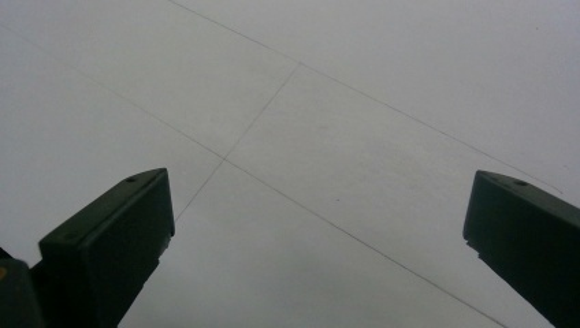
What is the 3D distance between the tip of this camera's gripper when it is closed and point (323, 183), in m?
0.07

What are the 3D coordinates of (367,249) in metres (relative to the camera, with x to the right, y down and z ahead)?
(0.044, 0.048, 0.168)

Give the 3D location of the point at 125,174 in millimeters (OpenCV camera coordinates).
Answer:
(-101, 7, 182)

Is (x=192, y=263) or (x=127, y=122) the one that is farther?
(x=127, y=122)

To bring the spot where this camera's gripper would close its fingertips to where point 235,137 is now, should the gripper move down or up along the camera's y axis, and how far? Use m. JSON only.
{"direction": "up", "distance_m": 0.024}

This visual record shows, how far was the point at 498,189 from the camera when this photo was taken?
3.06 inches

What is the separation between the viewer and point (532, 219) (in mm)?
68

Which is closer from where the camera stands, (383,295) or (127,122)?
(383,295)

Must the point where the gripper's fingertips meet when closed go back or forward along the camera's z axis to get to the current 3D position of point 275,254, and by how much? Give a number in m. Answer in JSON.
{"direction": "forward", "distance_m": 0.053}

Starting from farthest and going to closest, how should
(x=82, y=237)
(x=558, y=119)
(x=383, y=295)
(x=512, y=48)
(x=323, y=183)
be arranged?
(x=512, y=48), (x=558, y=119), (x=323, y=183), (x=383, y=295), (x=82, y=237)

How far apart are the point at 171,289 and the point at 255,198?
66mm

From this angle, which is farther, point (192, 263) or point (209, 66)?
point (209, 66)

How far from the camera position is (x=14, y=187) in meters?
0.18

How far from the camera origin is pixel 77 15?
0.24 metres

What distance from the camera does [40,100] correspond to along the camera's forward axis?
0.20 metres

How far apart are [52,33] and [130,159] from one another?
0.440ft

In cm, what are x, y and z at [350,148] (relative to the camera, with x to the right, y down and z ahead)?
(4.0, -1.0, 19.3)

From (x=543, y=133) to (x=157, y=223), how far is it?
24.2 centimetres

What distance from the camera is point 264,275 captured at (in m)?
0.16

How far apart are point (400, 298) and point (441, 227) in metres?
0.05

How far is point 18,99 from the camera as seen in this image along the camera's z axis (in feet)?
0.67

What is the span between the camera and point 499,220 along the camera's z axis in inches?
3.06

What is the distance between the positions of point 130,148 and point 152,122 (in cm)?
2.2

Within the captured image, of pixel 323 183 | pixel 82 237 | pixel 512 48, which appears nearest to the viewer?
pixel 82 237

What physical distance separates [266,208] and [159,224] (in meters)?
0.10

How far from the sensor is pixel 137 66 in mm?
217

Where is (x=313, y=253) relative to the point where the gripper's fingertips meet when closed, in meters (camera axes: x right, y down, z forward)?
(0.005, 0.044, 0.054)
